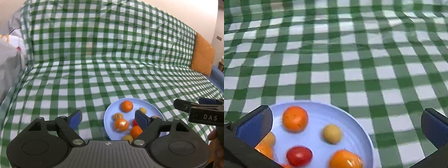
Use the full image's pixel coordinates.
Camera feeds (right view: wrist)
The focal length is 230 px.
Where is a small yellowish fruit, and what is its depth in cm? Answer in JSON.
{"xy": [332, 134], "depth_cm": 29.7}
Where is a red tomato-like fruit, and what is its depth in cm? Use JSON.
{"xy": [299, 156], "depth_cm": 26.1}
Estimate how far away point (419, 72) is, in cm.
42.6
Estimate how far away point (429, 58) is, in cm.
45.7
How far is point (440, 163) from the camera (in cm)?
6.1
